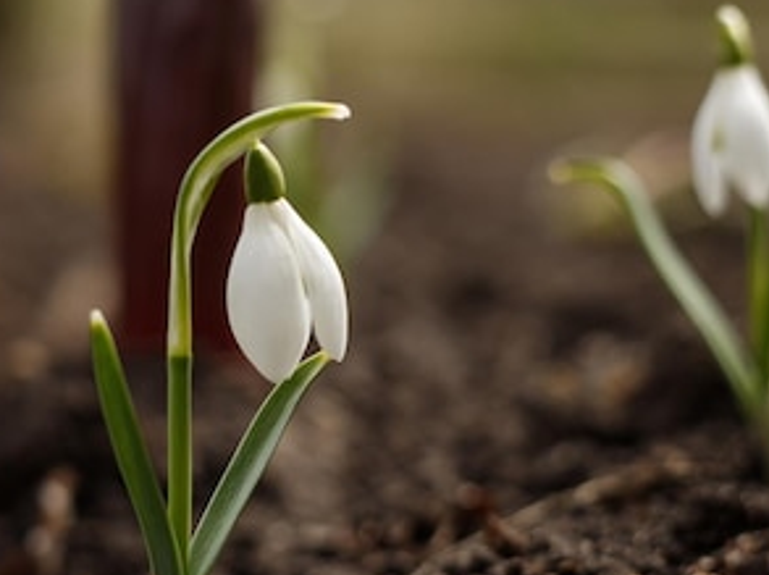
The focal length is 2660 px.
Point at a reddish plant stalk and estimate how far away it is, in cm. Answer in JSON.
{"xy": [182, 82], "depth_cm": 42.3}
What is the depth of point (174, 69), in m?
0.423
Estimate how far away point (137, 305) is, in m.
0.430
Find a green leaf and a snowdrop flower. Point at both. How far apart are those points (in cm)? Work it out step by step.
Green leaf: at (135, 458), depth: about 27.1 cm
Snowdrop flower: at (282, 279), depth: about 27.2 cm
Difference across the image: about 2.4 cm
Depth difference = 27.2 - 27.1 = 0.1 cm
Distance = sqrt(difference across the image^2 + depth difference^2) = sqrt(2.4^2 + 0.1^2) = 2.4 cm
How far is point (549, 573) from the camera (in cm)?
31.3
